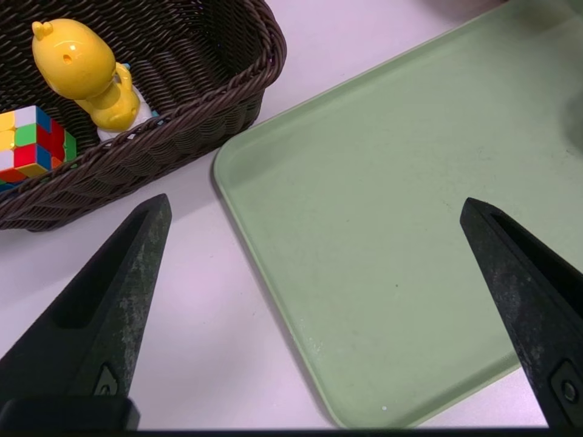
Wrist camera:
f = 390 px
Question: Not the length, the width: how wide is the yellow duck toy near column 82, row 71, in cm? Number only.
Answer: 4.8

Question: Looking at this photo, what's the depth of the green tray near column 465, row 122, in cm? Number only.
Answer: 34.4

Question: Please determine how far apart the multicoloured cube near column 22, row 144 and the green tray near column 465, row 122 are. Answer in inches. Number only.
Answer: 14.5

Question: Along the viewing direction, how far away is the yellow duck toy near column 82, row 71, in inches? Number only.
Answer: 10.6

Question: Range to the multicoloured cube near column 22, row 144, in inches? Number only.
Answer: 12.0

